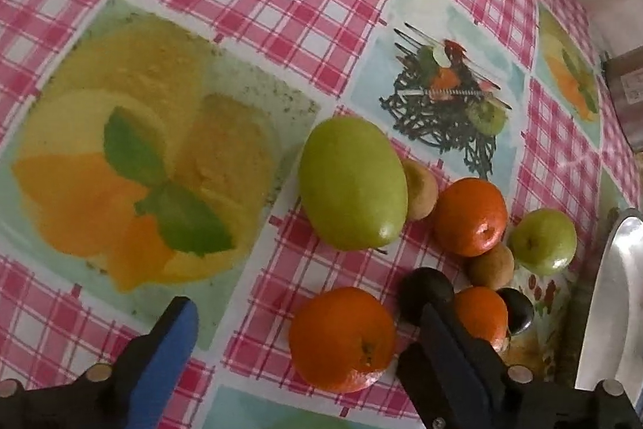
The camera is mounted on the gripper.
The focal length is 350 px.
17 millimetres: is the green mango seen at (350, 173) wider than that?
Yes.
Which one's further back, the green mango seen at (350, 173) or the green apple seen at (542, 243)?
That's the green apple.
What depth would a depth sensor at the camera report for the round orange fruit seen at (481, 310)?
I'd say 136 millimetres.
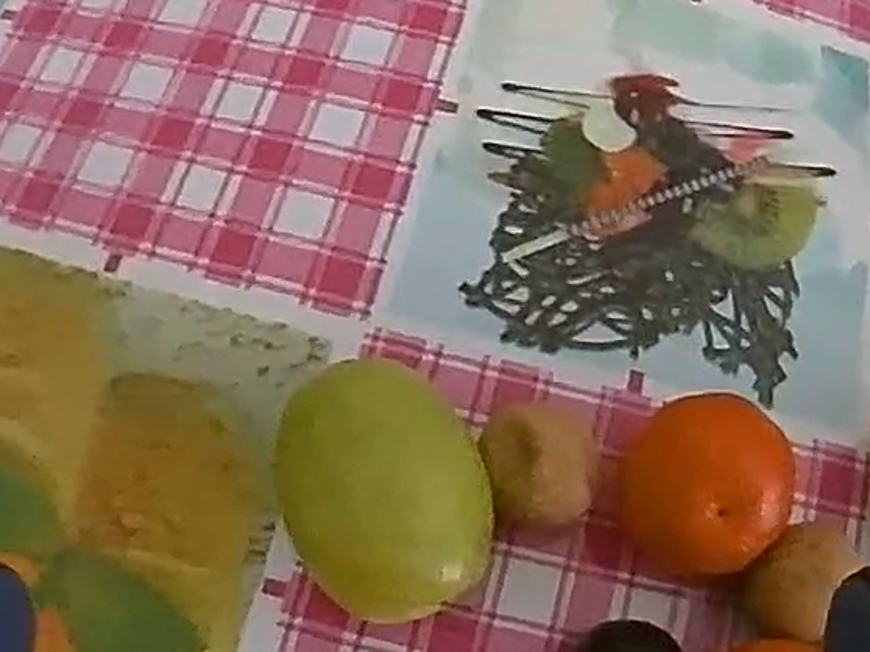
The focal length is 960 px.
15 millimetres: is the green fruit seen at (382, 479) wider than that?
Yes.
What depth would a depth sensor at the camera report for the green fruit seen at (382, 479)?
I'd say 166 millimetres.
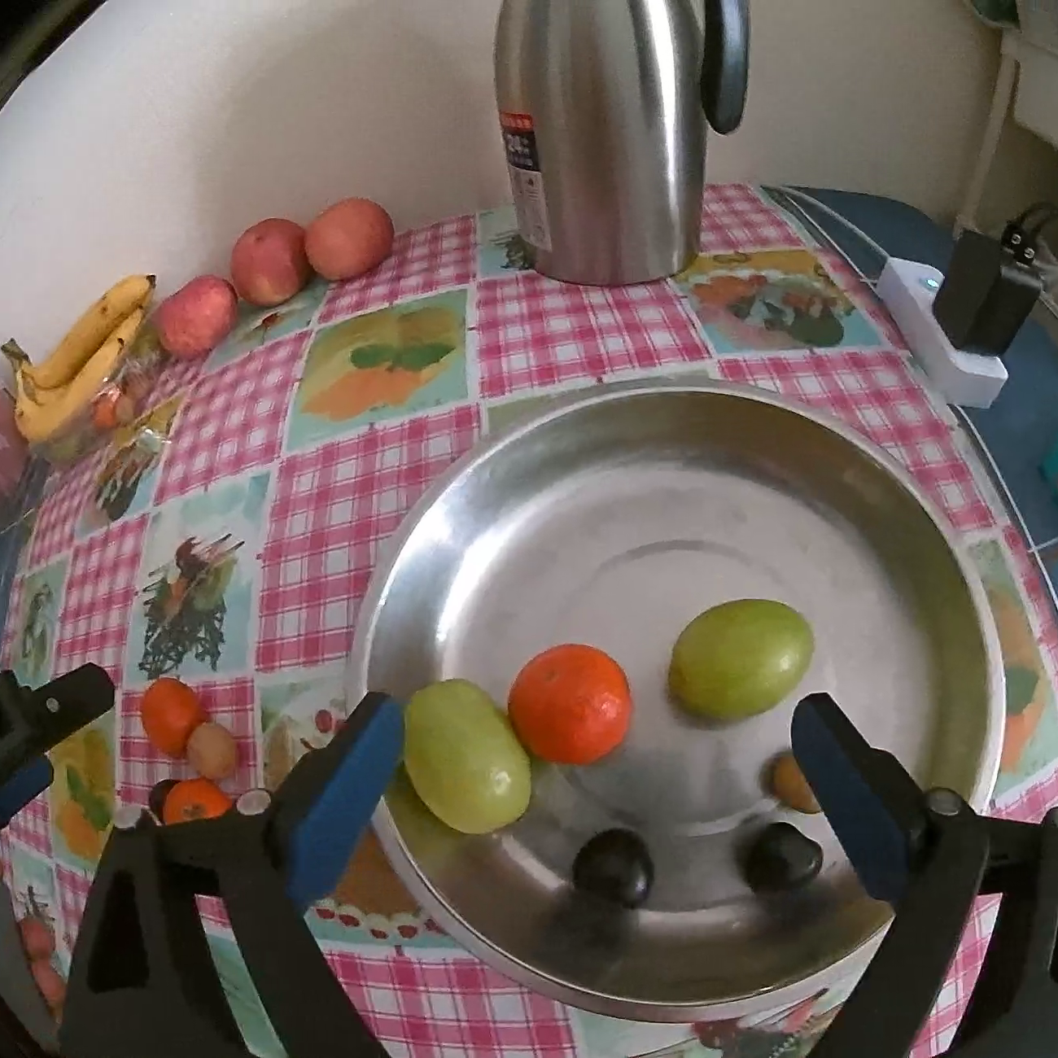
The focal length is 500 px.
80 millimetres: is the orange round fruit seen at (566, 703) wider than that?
No.
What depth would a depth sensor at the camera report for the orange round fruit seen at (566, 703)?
I'd say 146 millimetres.
